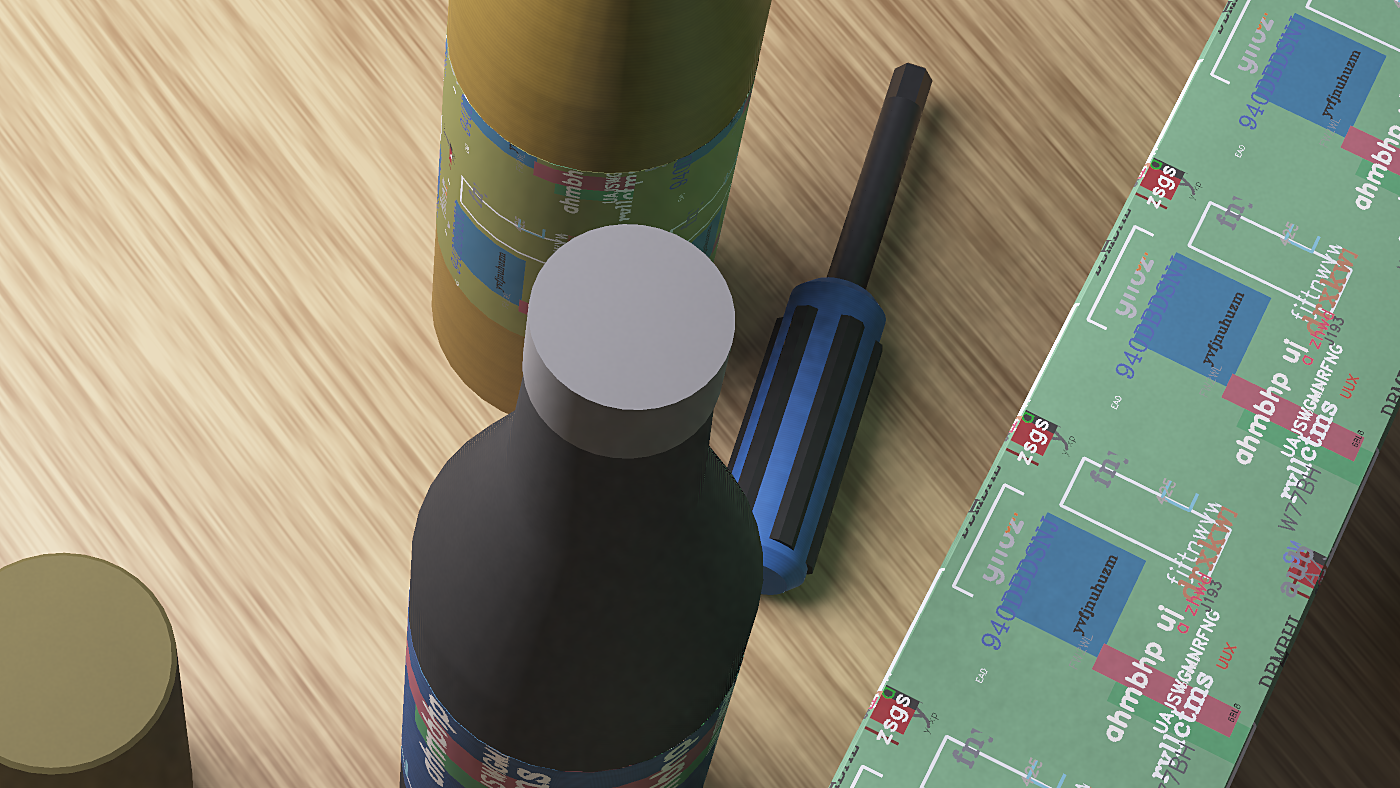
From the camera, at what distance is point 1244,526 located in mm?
515

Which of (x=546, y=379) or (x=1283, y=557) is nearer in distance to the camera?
(x=546, y=379)

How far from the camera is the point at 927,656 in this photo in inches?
19.70

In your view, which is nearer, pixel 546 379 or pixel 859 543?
pixel 546 379

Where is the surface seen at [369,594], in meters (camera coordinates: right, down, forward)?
(-0.070, 0.043, 0.700)

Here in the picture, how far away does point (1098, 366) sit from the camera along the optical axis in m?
0.524

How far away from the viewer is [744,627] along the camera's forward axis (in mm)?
554

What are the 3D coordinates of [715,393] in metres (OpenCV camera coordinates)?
(0.002, 0.000, 0.482)

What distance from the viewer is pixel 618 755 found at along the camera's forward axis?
56.1 centimetres

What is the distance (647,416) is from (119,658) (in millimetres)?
175

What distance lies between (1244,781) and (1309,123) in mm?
200

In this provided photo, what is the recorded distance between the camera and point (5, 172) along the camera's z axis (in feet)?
2.409

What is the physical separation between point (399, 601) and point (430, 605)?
0.153 m

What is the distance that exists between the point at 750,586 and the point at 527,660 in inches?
1.64

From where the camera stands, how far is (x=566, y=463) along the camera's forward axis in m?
0.492

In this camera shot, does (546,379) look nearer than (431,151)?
Yes

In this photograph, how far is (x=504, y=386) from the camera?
710mm

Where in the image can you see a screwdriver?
(823,363)
